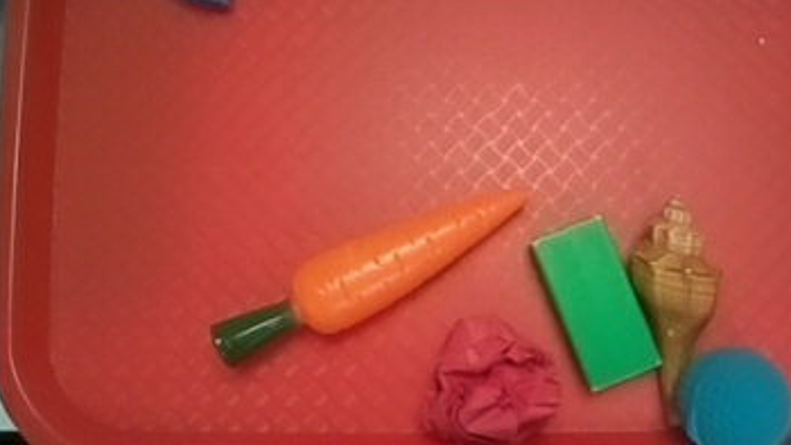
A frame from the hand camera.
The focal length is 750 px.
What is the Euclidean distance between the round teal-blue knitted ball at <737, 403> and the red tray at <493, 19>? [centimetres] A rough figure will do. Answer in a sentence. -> Going straight from the round teal-blue knitted ball at <737, 403> to the red tray at <493, 19> covers 18 centimetres.
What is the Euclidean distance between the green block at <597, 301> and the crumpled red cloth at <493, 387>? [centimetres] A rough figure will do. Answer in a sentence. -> Going straight from the green block at <597, 301> to the crumpled red cloth at <493, 387> covers 5 centimetres.
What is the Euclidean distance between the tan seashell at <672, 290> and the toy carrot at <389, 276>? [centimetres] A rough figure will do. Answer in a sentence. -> Going straight from the tan seashell at <672, 290> to the toy carrot at <389, 276> covers 11 centimetres.
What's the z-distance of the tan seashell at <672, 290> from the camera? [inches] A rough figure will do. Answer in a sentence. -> The range from the camera to the tan seashell at <672, 290> is 11 inches.
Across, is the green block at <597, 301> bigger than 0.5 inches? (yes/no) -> Yes.
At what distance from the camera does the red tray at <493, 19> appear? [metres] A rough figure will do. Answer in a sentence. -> The z-distance from the camera to the red tray at <493, 19> is 0.30 metres.
